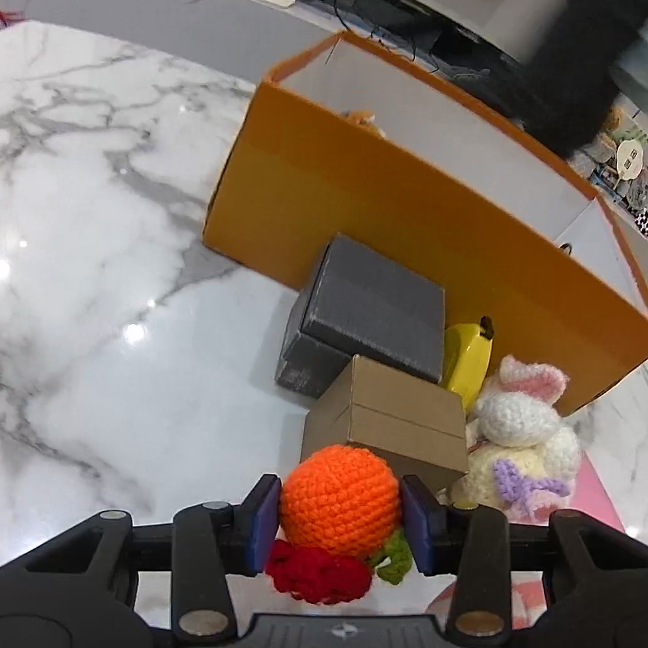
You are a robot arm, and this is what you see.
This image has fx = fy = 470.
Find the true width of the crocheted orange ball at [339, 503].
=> 33mm
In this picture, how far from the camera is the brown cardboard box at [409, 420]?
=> 195mm
